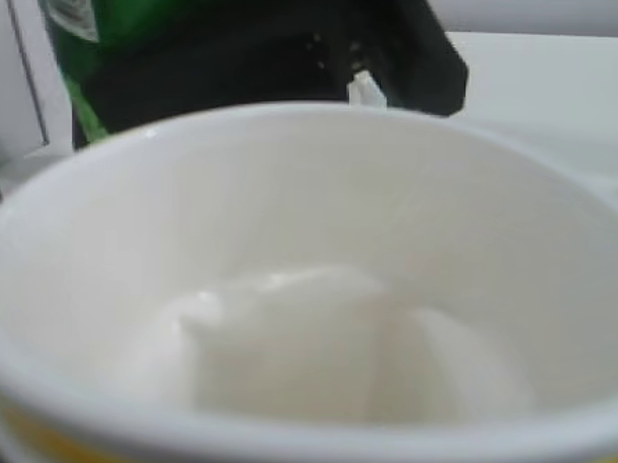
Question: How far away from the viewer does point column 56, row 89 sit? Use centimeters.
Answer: 50.2cm

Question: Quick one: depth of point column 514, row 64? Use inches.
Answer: 22.3in

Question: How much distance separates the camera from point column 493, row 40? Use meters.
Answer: 0.634m

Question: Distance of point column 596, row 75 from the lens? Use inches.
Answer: 20.7in

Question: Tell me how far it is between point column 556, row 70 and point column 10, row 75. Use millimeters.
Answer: 411mm

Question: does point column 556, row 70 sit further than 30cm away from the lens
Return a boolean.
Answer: true

